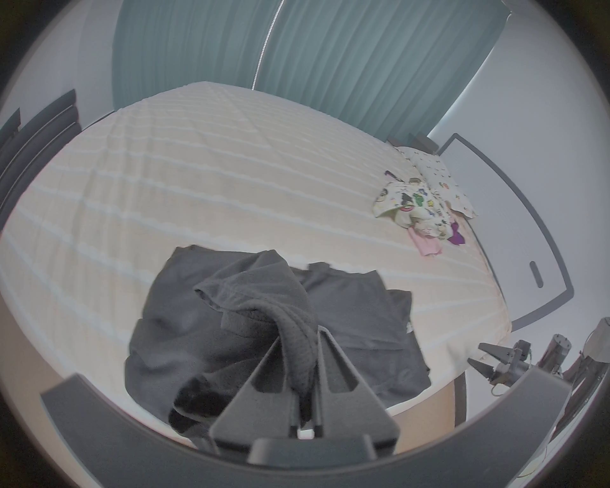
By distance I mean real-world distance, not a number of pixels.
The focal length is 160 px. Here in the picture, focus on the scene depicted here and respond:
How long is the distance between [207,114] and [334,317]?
67.4 cm

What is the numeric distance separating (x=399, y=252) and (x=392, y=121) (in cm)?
160.6

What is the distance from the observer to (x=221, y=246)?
0.213 metres

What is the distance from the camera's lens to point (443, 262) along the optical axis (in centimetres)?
43.0

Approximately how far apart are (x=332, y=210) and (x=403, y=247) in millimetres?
208

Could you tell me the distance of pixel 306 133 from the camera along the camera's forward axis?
0.559 m

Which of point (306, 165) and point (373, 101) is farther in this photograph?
point (373, 101)

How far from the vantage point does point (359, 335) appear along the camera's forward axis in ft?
0.584

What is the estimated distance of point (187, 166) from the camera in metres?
0.265

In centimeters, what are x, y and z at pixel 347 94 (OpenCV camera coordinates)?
(36.5, -125.3, 106.5)

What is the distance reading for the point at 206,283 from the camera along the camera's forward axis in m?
0.138

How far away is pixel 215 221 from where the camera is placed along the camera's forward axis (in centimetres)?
22.9

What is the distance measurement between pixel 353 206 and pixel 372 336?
29.4 centimetres

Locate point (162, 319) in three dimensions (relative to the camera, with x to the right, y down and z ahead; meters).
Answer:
(-0.139, 0.074, 0.122)

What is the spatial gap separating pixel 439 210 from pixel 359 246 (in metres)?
0.334

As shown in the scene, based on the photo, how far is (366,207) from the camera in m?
0.405

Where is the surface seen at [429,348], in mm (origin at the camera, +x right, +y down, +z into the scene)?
(245, 203, 240)

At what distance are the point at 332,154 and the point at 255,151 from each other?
277 mm

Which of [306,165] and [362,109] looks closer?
[306,165]

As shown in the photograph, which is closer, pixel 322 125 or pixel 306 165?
pixel 306 165

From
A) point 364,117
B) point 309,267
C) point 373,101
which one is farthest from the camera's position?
point 364,117

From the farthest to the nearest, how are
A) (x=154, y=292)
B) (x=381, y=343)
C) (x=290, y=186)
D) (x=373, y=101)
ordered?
(x=373, y=101), (x=290, y=186), (x=381, y=343), (x=154, y=292)

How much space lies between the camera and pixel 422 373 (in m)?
0.176
